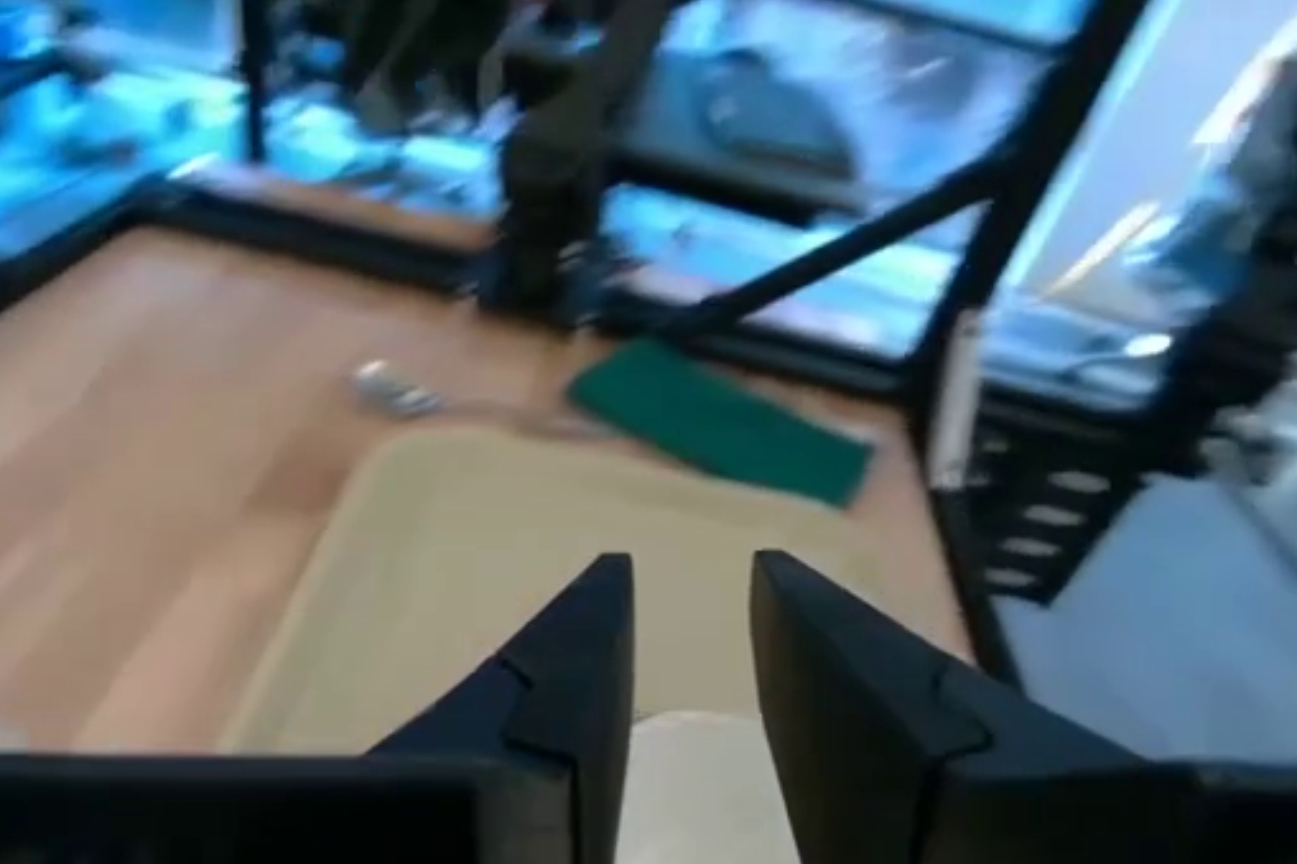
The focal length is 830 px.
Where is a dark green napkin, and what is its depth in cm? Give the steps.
Pixel: (727, 429)
Edges: (595, 365), (854, 491)
Size in pixels = sqrt((854 - 595)^2 + (491 - 365)^2) = 288 px
Physical size ≈ 23.5 cm
Distance = focal length * physical size / size in pixels = 830 * 23.5 / 288 = 67.7 cm
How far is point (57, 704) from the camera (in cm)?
37.8
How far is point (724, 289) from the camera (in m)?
0.81
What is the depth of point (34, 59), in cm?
276.5
